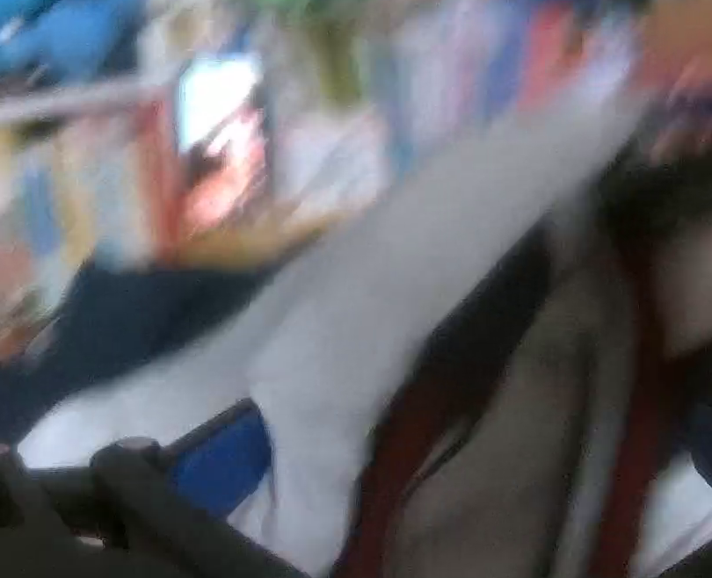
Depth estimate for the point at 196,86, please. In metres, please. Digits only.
0.587
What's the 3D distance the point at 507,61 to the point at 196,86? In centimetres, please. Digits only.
39.0
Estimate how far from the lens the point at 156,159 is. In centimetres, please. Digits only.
55.7
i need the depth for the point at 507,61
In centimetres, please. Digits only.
76.0
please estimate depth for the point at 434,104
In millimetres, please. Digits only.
699
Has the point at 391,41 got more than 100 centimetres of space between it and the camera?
no
